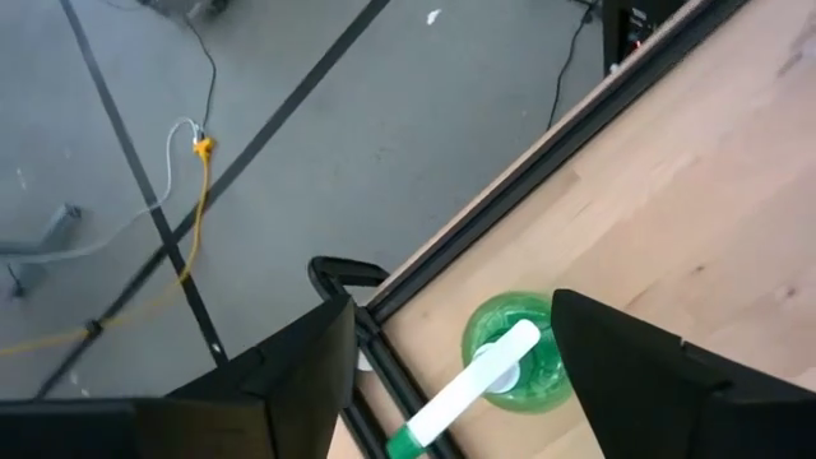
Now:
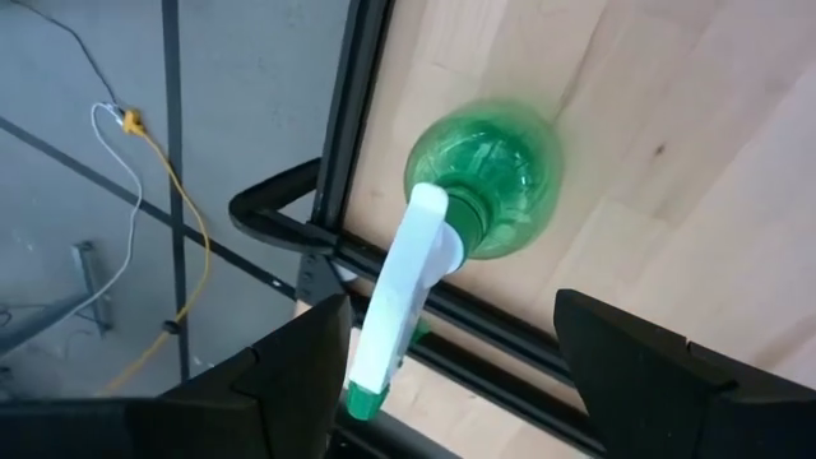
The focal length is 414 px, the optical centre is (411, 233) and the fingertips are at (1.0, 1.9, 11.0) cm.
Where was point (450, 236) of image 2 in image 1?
[513, 372]
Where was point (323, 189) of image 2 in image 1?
[390, 290]
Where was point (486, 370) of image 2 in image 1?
out of view
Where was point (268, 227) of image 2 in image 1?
[333, 294]
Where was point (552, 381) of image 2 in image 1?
out of view
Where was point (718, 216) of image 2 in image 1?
out of view
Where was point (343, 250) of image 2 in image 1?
[375, 343]
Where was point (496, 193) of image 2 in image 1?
[543, 362]
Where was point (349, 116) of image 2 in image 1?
[442, 258]
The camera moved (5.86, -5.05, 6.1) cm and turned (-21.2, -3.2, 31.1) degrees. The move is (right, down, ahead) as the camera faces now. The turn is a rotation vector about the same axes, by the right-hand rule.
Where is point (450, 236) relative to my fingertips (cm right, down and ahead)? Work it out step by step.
In image 1: (513, 372)
Lens distortion: small
Without the rotation = (513, 372) rotated by (21.2, 3.2, -31.1) degrees = (550, 145)
Parallax in x = 550 − 450 = 100 px
Pixels from centre = 550 − 411 = 139 px
Depth = (focal length × move right − pixels from centre × move ahead) / parallax = (414 × 5.86 − 139 × 6.1) / 100 = (2426.04 − 847.9) / 100 = 1578.14 / 100 = 15.8 cm
Right of the camera = (x − centre x) × depth / focal length = (450 − 411) × 15.8 / 414 = 1.5 cm
Down from the camera = (y − centre y) × depth / focal length = (236 − 233) × 15.8 / 414 = 0.1 cm
Offset = (right, down, depth) − fingertips = (1.5, 0.1, 15.8) − (1.0, 1.9, 11.0) = (0.5, -1.8, 4.8) cm
Between the fingers? no
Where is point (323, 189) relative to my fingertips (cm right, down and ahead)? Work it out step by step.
In image 1: (390, 290)
Lens distortion: small
Without the rotation = (390, 290) rotated by (21.2, 3.2, -31.1) degrees = (404, 139)
Parallax in x = 404 − 323 = 81 px
Pixels from centre = 404 − 411 = -7 px
Depth = (focal length × move right − pixels from centre × move ahead) / parallax = (414 × 5.86 − (-7) × 6.1) / 81 = (2426.04 − (-42.7)) / 81 = 2468.74 / 81 = 30.5 cm
Right of the camera = (x − centre x) × depth / focal length = (323 − 411) × 30.5 / 414 = -6.5 cm
Down from the camera = (y − centre y) × depth / focal length = (189 − 233) × 30.5 / 414 = -3.2 cm
Offset = (right, down, depth) − fingertips = (-6.5, -3.2, 30.5) − (1.0, 1.9, 11.0) = (-7.5, -5.1, 19.5) cm
Between the fingers? no
